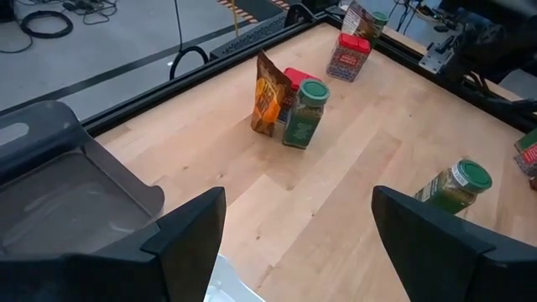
Which way would a fan aimed from the green-lidded jar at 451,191 at the brown sachet at 273,84 push the air, right or left as seen by the camera? Answer: left
Turned upside down by a half turn, would the image show the green-lidded jar in its right half? Answer: no
If pixel rows were numbered from the bottom of the photo upward, which of the brown sachet at 273,84 or the green-lidded jar would sit on a higher-numbered row? Answer: the brown sachet
Trimming the image upward from its lower edge, which of the brown sachet at 273,84 or the green-lidded jar is the first to be trimmed off? Answer: the green-lidded jar
